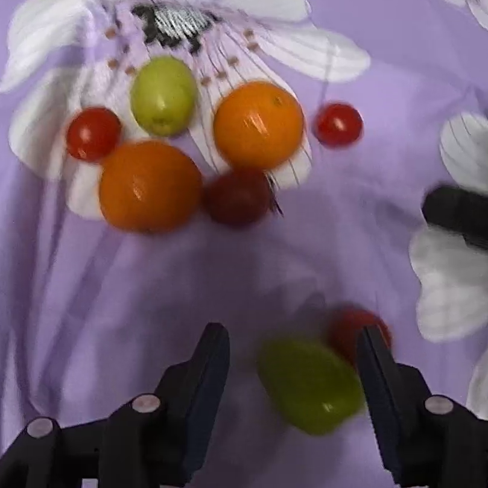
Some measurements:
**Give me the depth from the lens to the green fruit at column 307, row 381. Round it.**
13 centimetres

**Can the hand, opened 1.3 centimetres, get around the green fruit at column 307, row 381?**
no

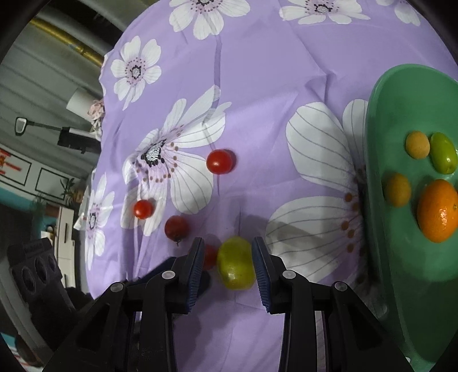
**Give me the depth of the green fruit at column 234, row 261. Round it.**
12 centimetres

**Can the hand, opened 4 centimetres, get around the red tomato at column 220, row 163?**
yes

